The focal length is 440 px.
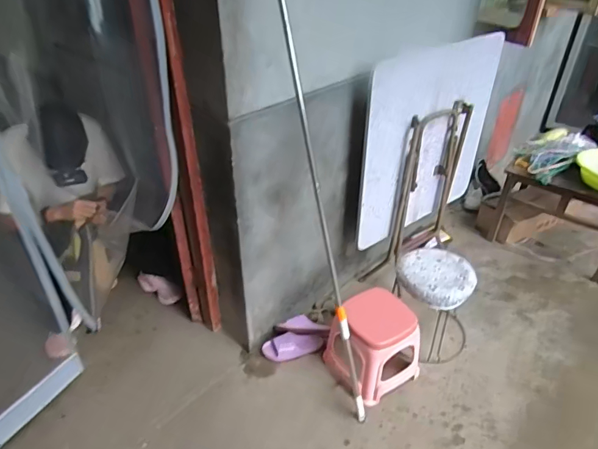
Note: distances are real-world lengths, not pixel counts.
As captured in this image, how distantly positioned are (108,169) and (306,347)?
103.9 centimetres

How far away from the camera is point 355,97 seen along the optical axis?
5.041ft

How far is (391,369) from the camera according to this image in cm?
162.3

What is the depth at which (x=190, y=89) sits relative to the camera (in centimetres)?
135.6

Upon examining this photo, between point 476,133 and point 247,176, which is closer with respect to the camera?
point 247,176

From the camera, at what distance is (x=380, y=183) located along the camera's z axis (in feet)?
5.730

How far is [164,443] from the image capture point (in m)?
1.447

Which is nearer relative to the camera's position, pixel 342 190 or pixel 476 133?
pixel 342 190

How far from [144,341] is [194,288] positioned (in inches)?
10.59

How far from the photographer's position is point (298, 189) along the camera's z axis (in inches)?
59.11

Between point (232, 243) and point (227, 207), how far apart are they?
163 mm

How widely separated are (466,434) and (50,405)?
1411mm

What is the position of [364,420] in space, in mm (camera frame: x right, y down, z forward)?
(228, 677, 1529)

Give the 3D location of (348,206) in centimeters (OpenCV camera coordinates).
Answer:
(20.2, -7.4, 180.2)

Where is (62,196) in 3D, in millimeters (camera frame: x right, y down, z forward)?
(-785, -94, 1463)

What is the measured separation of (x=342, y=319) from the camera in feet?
4.472

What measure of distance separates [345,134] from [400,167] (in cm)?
30.4

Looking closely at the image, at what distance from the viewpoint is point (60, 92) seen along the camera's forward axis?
1.283 meters

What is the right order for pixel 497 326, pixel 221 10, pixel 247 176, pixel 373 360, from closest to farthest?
pixel 221 10, pixel 247 176, pixel 373 360, pixel 497 326

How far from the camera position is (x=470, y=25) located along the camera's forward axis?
67.82 inches

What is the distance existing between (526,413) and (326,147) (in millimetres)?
1195

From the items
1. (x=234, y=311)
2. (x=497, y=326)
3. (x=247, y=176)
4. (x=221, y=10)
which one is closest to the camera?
(x=221, y=10)

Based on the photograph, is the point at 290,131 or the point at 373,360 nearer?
the point at 290,131
